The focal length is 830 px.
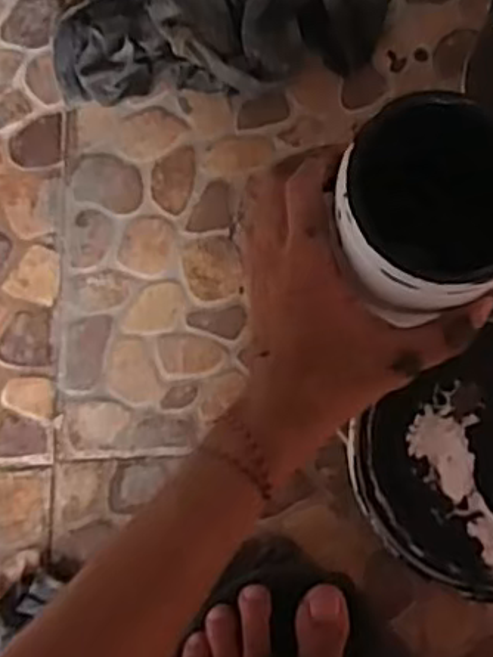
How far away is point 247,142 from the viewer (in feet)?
1.873

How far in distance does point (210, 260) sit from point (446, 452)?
0.199 metres

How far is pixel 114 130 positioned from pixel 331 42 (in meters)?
0.165

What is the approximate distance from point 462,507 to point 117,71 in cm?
36.5

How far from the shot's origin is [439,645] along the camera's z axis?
1.780ft

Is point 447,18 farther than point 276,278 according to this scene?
Yes

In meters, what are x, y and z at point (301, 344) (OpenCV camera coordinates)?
(0.027, 0.006, 0.409)

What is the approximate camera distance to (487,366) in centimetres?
54.2

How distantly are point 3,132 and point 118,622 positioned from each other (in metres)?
0.357

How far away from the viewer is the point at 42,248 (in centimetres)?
58.4

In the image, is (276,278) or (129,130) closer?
(276,278)

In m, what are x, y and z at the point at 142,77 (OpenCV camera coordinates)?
(-0.073, -0.173, 0.564)

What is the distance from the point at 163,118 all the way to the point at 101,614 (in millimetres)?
335

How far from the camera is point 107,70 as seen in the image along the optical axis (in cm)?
56.4

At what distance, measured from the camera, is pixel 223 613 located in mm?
532

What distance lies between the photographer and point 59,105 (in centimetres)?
58.6

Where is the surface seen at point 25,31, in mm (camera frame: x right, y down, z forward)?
(-160, -215, 593)

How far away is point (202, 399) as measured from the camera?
22.36 inches

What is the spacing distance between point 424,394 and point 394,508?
7.1 centimetres

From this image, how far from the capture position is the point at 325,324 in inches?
15.96
